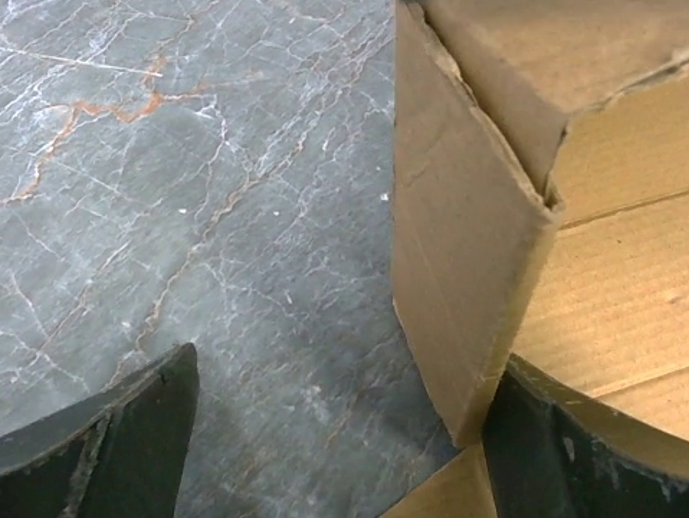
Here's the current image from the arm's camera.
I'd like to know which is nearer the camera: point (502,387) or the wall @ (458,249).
The wall @ (458,249) is the nearer one.
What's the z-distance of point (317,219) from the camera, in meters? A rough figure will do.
About 0.17 meters.
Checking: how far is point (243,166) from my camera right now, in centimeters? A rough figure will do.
Its depth is about 18 centimeters.
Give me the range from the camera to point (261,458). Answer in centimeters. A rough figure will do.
Depth: 14 centimeters.
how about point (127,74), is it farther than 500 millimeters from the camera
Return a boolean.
false
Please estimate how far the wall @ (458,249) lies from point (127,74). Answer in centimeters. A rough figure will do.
It's about 16 centimeters.
